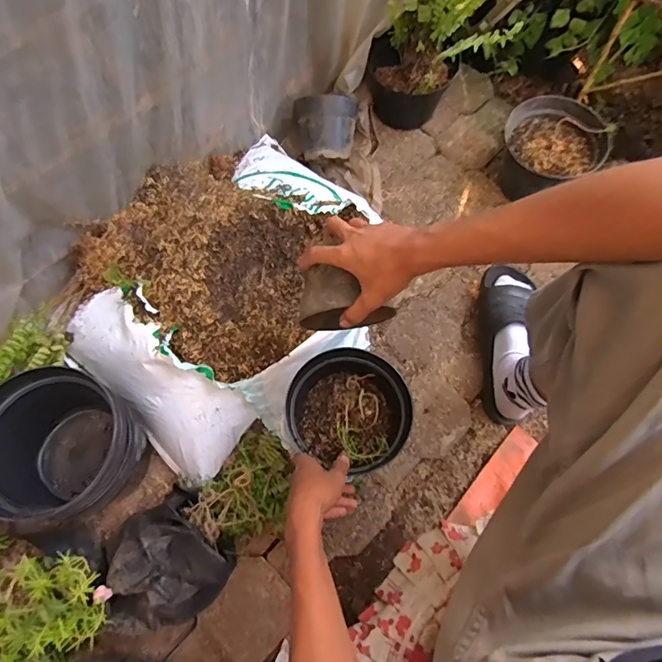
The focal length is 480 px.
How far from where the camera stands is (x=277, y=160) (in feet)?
2.824

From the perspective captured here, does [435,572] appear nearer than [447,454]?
Yes

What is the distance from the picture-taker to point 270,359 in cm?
69.9

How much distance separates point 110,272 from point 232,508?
1.296 feet

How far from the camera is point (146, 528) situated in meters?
0.605

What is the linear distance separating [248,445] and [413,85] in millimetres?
735

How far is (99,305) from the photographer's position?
0.725 m

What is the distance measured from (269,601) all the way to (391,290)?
0.482 metres

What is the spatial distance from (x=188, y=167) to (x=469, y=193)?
20.43 inches

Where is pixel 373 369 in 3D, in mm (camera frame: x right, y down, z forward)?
(64, 56, 711)

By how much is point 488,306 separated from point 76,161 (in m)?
0.664

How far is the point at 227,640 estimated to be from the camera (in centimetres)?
65.5

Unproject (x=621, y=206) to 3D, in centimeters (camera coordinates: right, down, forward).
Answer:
(20.3, -8.7, 33.6)

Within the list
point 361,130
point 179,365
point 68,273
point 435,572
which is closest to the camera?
point 435,572

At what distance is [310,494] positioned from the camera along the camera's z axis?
528 millimetres

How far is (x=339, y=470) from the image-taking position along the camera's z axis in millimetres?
594

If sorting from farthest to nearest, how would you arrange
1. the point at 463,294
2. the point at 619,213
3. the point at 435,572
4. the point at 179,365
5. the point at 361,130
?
the point at 361,130, the point at 463,294, the point at 179,365, the point at 435,572, the point at 619,213

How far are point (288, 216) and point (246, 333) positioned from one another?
21.4 centimetres

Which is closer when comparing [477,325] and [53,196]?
[53,196]

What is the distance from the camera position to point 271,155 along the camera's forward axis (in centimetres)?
87.6

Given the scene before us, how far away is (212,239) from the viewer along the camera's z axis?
2.273ft

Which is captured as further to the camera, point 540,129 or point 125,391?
point 540,129

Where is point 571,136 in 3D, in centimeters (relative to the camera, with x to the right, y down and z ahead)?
(43.7, -35.3, 87.1)
